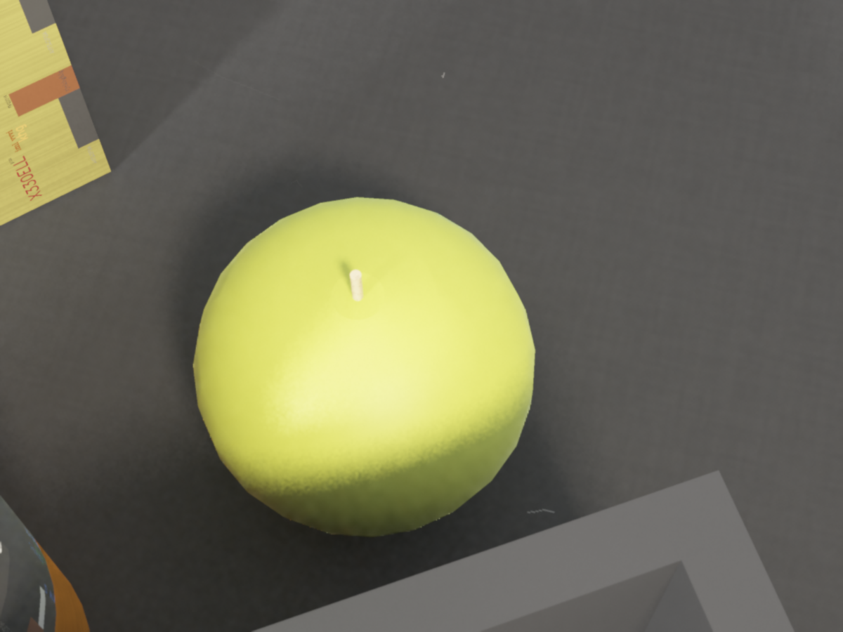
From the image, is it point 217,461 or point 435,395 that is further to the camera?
point 217,461

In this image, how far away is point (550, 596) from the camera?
257mm

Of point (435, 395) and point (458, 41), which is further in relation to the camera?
point (458, 41)

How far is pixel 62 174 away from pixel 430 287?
0.143 meters

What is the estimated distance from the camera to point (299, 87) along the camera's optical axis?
0.450 meters

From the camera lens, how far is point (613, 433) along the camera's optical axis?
39.9cm

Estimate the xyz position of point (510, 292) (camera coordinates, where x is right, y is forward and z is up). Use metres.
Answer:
(0.021, 0.353, 0.006)

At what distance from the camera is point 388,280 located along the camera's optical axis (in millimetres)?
333

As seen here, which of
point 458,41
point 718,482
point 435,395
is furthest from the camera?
point 458,41

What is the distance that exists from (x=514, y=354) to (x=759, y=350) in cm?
9.7

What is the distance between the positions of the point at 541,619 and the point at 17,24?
203 mm

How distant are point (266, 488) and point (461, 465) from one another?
0.151 ft

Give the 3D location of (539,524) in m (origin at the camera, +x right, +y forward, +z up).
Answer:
(0.031, 0.388, -0.055)

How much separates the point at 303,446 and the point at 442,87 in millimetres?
158

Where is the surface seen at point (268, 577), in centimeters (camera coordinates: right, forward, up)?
(-4.0, 38.2, -6.8)

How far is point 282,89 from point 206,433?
0.113 metres

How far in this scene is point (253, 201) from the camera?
43.2 cm

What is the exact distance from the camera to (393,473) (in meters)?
0.332

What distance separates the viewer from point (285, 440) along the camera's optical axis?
331 mm

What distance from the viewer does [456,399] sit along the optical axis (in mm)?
332

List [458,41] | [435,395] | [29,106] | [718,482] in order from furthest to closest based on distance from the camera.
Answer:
[458,41]
[29,106]
[435,395]
[718,482]

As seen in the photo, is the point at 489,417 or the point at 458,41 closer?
the point at 489,417

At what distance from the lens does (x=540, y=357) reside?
1.343 ft
